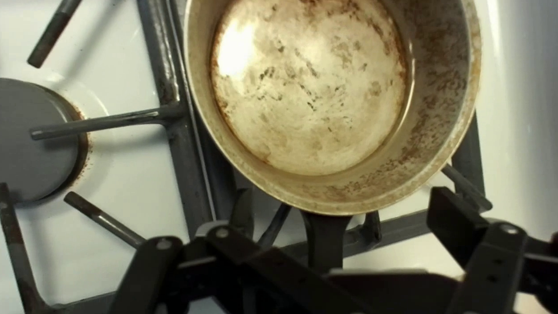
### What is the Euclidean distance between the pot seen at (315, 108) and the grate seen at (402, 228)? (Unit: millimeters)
136 millimeters

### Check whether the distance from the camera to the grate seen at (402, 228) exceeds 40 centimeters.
no

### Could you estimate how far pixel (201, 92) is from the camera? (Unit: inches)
5.9 inches

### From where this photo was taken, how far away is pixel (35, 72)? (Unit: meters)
0.228 meters

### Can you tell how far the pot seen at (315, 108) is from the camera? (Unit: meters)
0.211 meters

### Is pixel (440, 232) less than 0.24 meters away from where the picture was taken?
yes

